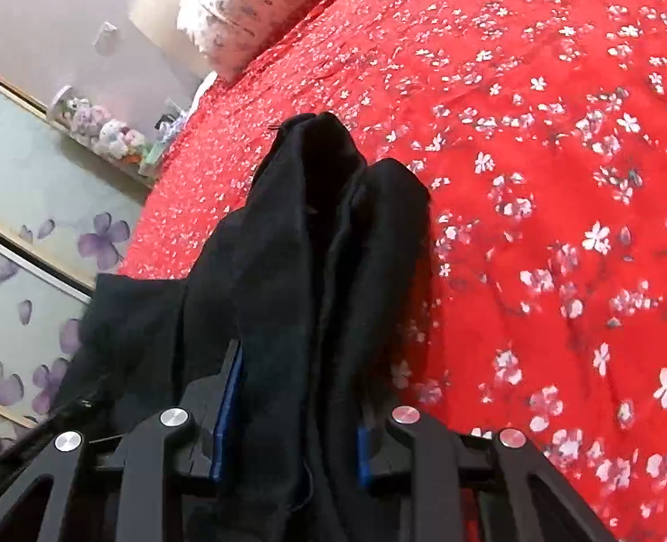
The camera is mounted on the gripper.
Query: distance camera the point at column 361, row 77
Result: 28.4 centimetres
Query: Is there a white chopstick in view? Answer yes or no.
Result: no
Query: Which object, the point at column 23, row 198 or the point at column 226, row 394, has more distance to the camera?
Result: the point at column 23, row 198
